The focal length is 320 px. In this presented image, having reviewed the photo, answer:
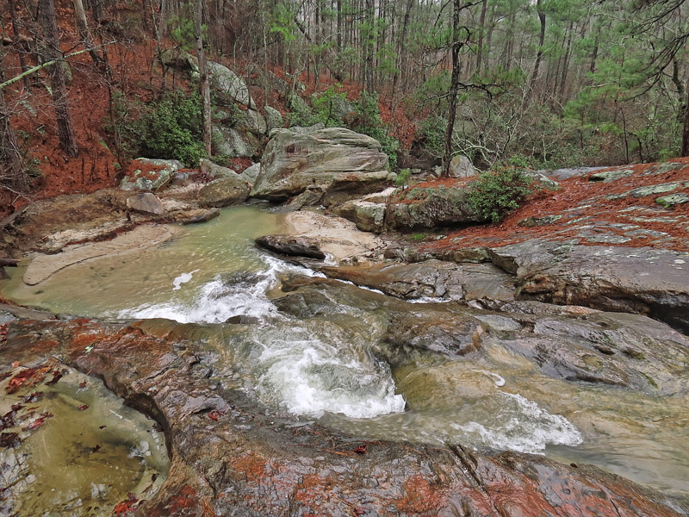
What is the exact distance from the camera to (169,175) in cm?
1259

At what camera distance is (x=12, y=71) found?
455 inches

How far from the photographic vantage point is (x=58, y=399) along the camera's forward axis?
110 inches

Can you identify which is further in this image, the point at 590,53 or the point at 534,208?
the point at 590,53

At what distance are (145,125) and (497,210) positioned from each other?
47.4 feet

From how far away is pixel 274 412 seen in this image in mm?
3064

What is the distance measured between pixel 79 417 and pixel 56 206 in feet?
29.5

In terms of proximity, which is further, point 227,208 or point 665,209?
point 227,208

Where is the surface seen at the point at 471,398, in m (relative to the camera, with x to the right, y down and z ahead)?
(1.19, 1.31, 2.98)

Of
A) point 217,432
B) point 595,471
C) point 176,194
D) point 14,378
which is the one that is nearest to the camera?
point 595,471

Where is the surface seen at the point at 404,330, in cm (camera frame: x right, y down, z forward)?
(79, 95, 423)

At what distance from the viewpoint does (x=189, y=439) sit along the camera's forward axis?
2410 millimetres

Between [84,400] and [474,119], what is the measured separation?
20.2 meters

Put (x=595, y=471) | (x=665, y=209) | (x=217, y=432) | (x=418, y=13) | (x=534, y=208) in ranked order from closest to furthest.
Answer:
(x=595, y=471)
(x=217, y=432)
(x=665, y=209)
(x=534, y=208)
(x=418, y=13)

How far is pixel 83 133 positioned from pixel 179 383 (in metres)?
13.3

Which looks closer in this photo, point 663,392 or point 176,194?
point 663,392

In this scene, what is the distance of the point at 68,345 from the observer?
3656 mm

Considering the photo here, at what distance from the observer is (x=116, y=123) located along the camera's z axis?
508 inches

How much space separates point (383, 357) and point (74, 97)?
16.3 meters

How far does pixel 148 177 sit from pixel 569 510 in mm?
14195

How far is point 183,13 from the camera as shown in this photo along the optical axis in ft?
66.9

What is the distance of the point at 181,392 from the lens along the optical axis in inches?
118

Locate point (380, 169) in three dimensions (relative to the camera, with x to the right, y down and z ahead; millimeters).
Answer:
(1591, -3968, 14203)
